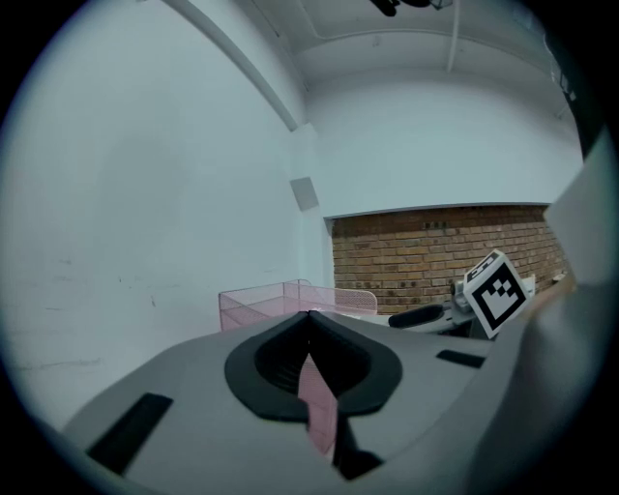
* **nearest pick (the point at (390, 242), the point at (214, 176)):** point at (214, 176)
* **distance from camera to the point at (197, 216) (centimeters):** 35.9
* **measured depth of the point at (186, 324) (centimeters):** 29.1
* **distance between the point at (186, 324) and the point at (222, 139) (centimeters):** 61.8
